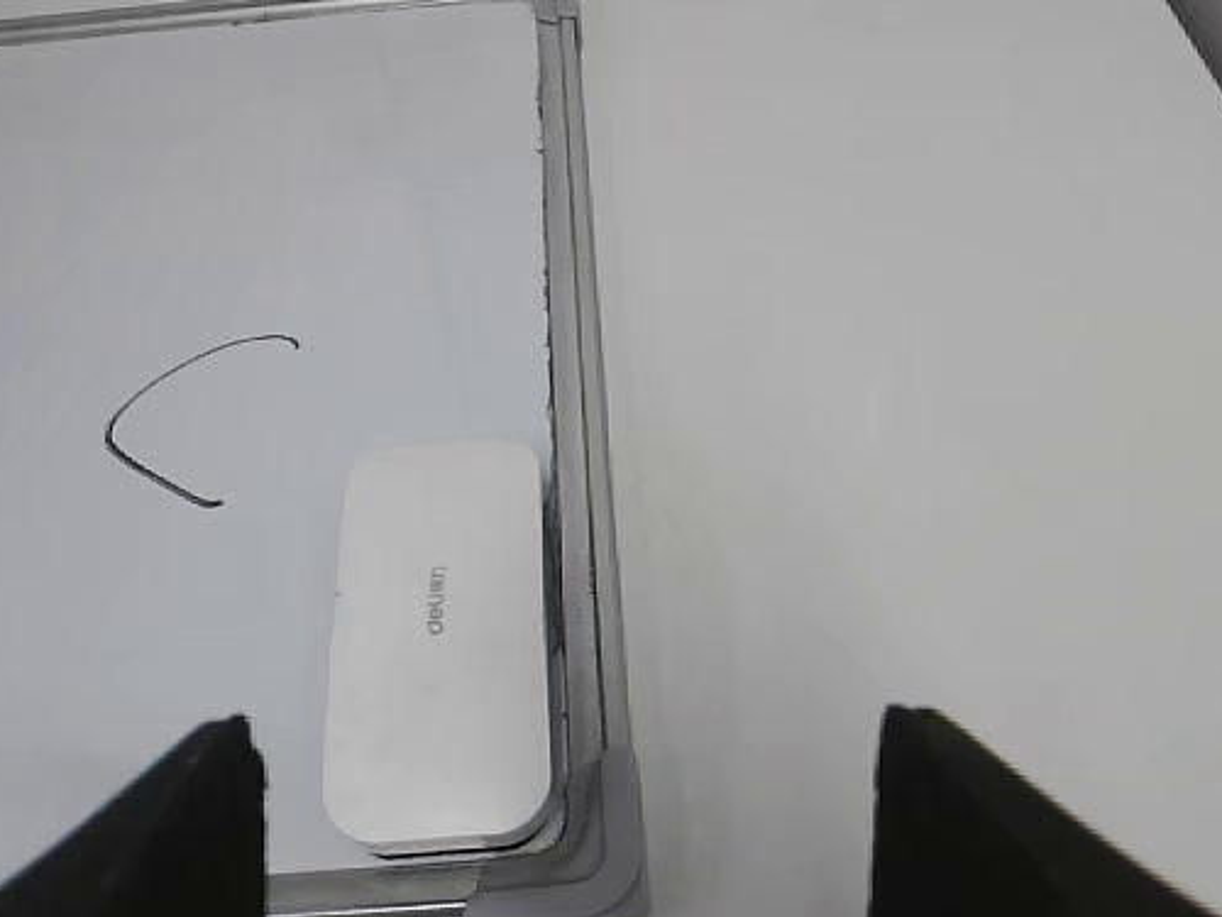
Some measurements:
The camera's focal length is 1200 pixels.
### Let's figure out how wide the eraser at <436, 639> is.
approx. 6.1 centimetres

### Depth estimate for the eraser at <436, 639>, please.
approx. 33.3 centimetres

